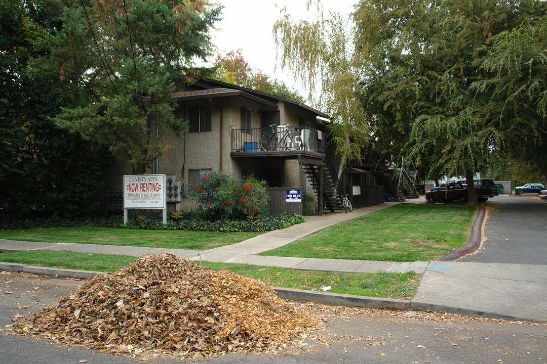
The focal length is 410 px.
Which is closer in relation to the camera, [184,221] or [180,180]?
[184,221]

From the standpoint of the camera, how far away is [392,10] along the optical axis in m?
24.0

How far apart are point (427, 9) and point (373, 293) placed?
2102cm

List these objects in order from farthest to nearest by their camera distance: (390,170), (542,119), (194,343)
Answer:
(390,170) > (542,119) > (194,343)

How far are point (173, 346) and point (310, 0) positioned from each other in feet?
75.9

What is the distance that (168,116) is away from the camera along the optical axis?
17062 millimetres

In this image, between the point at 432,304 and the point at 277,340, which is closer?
the point at 277,340

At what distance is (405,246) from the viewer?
1098 centimetres

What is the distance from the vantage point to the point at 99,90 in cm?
1791

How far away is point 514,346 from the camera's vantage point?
4.83 meters

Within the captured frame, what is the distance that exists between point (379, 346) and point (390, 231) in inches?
381

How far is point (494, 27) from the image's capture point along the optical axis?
21688 mm

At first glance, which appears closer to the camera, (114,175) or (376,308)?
(376,308)

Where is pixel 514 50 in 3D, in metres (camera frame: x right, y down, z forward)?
(11.08, -6.03, 18.80)

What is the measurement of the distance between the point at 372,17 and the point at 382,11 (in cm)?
127

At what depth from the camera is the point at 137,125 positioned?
55.5 ft

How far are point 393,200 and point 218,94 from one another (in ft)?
74.2

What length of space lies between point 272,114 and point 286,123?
0.89m

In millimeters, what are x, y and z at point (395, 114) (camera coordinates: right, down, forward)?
(6959, -3863, 23391)

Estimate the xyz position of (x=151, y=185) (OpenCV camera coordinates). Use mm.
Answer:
(-5155, 161, 17328)

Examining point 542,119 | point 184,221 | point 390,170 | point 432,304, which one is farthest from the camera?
point 390,170

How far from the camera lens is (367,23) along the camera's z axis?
78.6 ft

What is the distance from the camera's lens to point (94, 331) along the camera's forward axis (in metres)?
5.12
